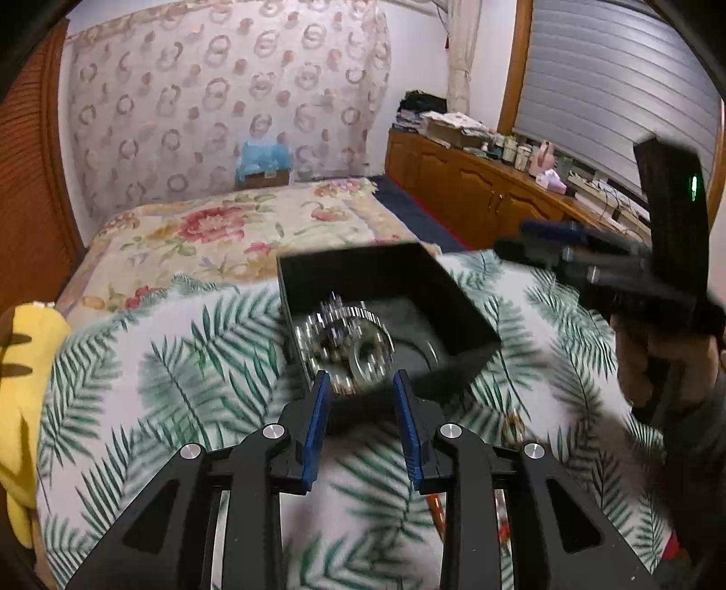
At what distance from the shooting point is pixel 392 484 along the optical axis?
5.86 inches

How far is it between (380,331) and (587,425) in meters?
0.219

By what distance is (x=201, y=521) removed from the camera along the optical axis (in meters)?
0.046

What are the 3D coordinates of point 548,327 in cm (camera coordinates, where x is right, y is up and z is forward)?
(21.5, -2.1, 27.1)

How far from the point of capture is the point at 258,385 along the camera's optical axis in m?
0.189

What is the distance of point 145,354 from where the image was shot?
0.614 feet

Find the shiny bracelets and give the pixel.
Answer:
[345, 350]

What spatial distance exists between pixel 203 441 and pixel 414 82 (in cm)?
245.4

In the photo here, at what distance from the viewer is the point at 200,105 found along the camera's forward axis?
3.920 ft

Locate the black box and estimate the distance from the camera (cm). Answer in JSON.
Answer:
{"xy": [472, 336], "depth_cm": 19.7}

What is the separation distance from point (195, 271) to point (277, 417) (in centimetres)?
70.1

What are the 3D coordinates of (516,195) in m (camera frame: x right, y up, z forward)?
(0.775, 0.571, 1.175)

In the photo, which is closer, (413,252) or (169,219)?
(413,252)

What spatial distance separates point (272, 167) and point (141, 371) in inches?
71.33

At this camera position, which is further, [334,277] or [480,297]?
[480,297]

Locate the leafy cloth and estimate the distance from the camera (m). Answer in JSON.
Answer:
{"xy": [182, 386], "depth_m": 0.175}

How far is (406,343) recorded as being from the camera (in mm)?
233

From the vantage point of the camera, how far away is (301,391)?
0.191 m

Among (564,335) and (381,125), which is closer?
(564,335)

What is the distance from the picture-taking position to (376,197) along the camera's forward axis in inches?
48.25
